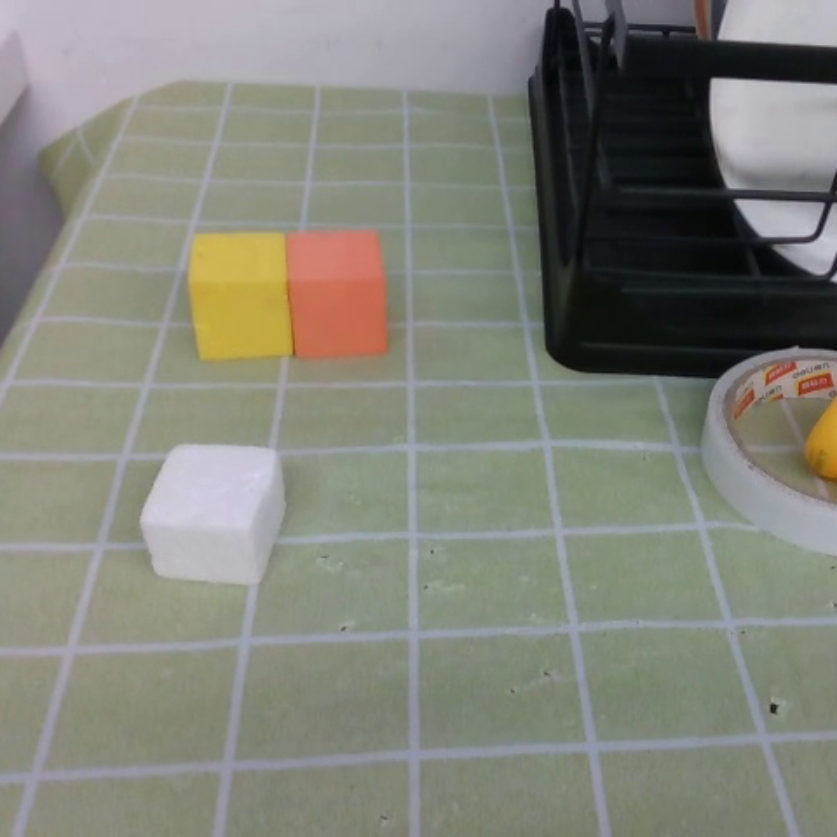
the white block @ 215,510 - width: 4cm
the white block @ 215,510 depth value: 33cm
